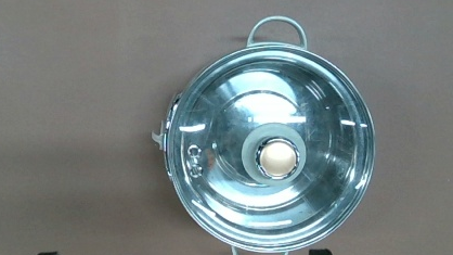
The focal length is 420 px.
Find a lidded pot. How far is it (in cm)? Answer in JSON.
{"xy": [270, 152], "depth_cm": 42.9}
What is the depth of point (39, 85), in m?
0.609
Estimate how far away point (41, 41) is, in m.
0.606
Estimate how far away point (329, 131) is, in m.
0.533
